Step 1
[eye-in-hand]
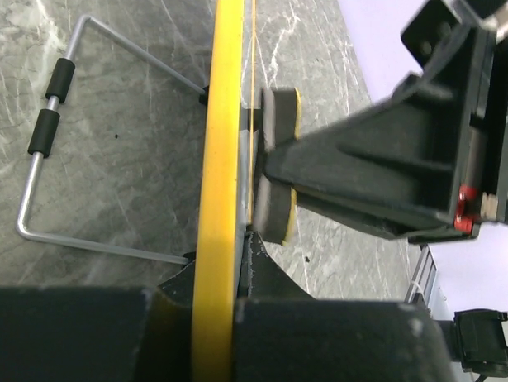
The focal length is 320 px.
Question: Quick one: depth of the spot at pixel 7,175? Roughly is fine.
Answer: 165 mm

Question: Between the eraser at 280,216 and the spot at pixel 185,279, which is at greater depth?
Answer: the eraser at 280,216

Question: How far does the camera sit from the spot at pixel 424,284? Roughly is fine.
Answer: 688 mm

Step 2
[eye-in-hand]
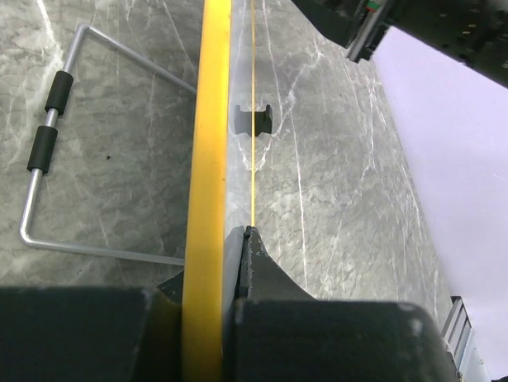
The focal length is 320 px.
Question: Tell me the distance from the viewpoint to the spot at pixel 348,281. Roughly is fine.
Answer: 390 mm

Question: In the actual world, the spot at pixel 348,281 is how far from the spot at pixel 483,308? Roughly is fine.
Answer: 492 mm

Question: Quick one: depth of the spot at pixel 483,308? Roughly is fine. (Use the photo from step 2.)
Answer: 677 mm

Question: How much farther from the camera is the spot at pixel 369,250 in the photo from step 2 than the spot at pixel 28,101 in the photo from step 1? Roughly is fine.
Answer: 269 mm

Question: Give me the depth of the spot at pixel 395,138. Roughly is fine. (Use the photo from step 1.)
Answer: 145 mm

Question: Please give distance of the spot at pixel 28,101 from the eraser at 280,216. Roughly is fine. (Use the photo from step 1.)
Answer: 156 mm

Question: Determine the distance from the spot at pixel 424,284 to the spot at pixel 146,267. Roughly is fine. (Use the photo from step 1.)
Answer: 664 mm

